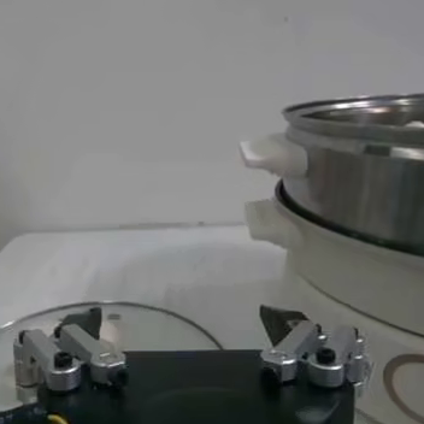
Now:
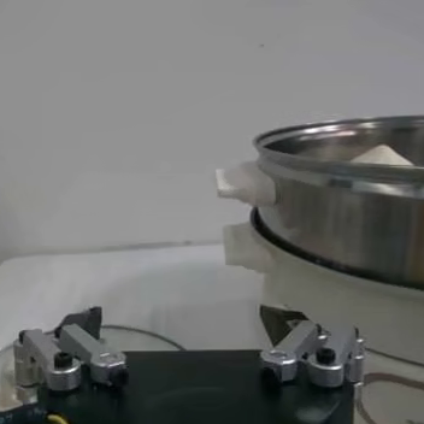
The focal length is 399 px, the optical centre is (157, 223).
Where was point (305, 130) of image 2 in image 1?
[335, 105]
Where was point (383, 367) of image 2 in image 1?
[418, 349]
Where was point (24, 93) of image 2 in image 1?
[38, 64]
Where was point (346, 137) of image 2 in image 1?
[378, 114]
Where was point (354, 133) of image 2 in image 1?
[387, 110]
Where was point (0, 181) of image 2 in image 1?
[12, 155]
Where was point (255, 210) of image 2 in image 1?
[281, 186]
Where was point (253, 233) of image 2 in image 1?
[279, 207]
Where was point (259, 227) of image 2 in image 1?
[286, 202]
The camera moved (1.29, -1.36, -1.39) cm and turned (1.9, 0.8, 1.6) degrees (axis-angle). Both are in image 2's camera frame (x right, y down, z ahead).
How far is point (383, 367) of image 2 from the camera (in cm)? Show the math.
Same point in image 1: (418, 349)
Lens distortion: small
Without the rotation = (418, 349) rotated by (-1.9, -0.8, -1.6) degrees = (416, 355)
Shift in x = 416 − 383 = 33 px
Pixels from centre = 416 − 157 = 259 px
Depth = (focal length × move right − pixels from centre × move ahead) ÷ shift = (399 × 1.29 − 259 × (-1.39)) ÷ 33 = (514.71 − (-360.01)) ÷ 33 = 874.72 ÷ 33 = 26.5 cm
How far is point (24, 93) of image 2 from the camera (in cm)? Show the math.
Same point in image 1: (38, 64)
Lens distortion: small
Without the rotation = (38, 64) rotated by (-1.9, -0.8, -1.6) degrees = (29, 82)
Shift in y = 82 − 93 = -11 px
Pixels from centre = 82 − 223 = -141 px
Depth = (focal length × move down − pixels from centre × move ahead) ÷ shift = (399 × (-1.36) − (-141) × (-1.39)) ÷ (-11) = (-542.64 − 195.99) ÷ (-11) = -738.63 ÷ (-11) = 67.1 cm
